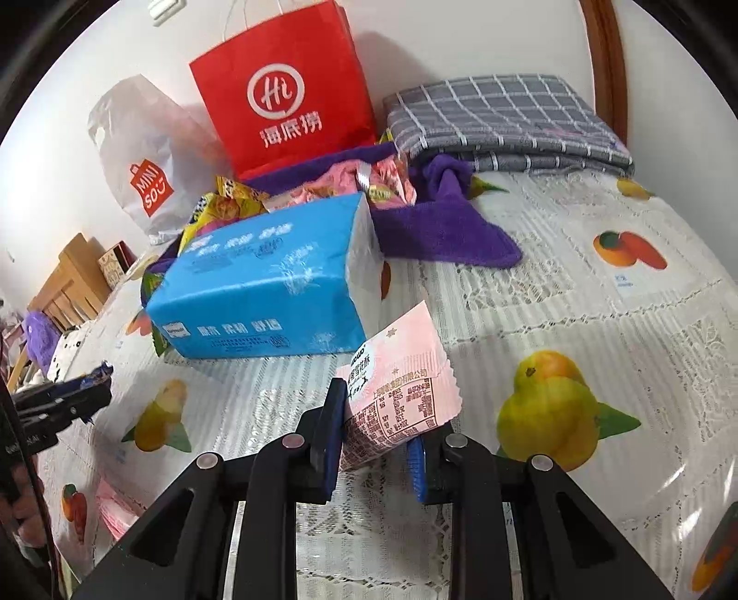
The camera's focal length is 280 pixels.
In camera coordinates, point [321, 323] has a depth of 14.3 cm.
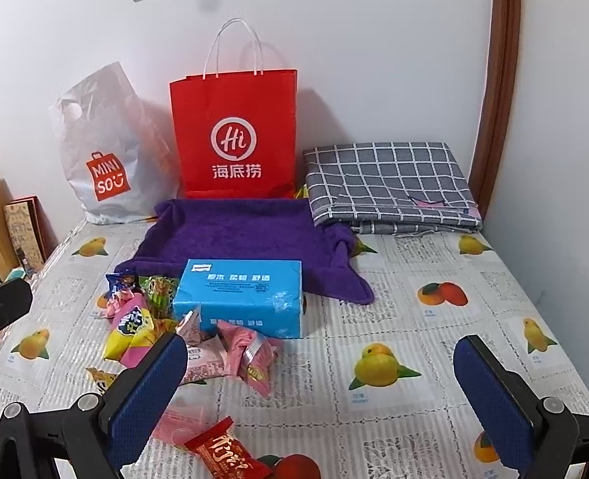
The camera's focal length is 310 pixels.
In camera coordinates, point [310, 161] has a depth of 65.4 cm.
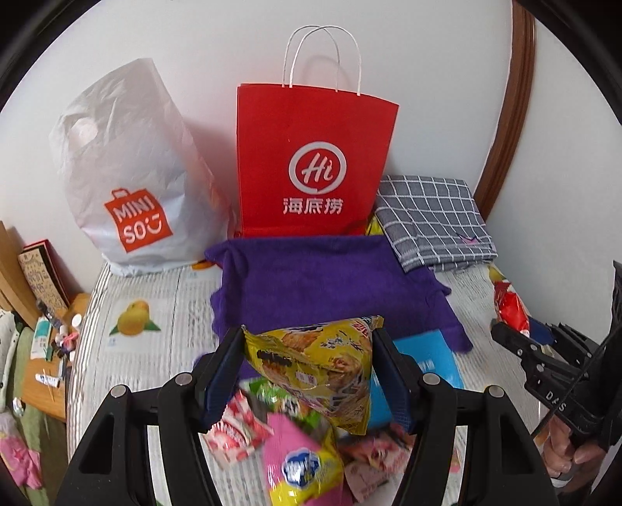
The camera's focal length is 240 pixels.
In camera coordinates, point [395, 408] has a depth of 7.0 cm.
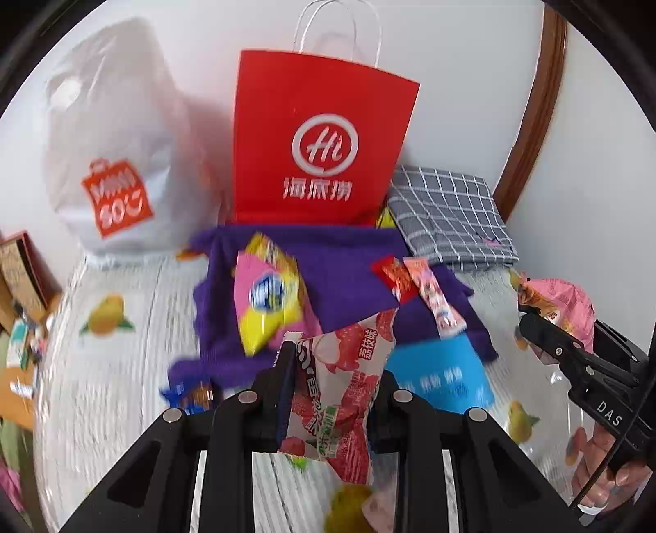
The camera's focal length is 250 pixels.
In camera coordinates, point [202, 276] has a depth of 30.1 cm.
